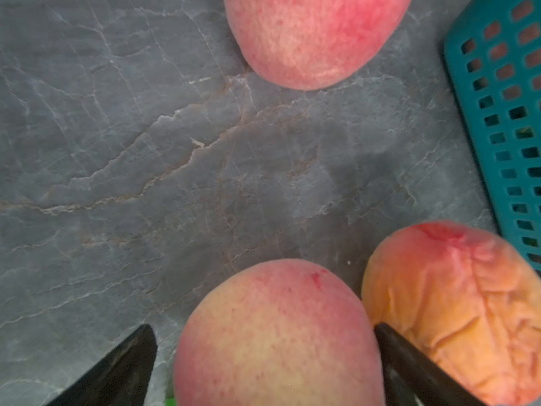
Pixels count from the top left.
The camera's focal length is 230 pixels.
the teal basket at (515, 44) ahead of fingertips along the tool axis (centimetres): 7
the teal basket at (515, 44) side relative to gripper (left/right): right
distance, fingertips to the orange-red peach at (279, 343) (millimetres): 34
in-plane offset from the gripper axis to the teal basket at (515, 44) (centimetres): right: 12, up: 10
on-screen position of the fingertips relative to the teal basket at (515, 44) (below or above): below
